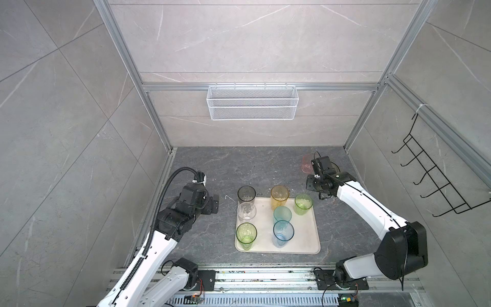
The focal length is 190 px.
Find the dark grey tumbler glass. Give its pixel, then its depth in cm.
(245, 194), 85.8 cm
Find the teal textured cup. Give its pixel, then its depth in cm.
(281, 213), 87.8 cm
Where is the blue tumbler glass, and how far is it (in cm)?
(282, 233), 85.7 cm
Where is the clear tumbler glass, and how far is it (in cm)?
(246, 210), 86.9 cm
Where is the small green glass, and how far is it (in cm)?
(303, 202), 95.3 cm
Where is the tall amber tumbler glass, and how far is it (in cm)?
(280, 193), 85.6 cm
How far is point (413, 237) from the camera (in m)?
0.450
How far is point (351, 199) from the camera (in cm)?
54.6
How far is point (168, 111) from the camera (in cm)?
106.4
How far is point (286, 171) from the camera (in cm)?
111.4
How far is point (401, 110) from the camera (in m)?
0.843
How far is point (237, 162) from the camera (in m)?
1.159
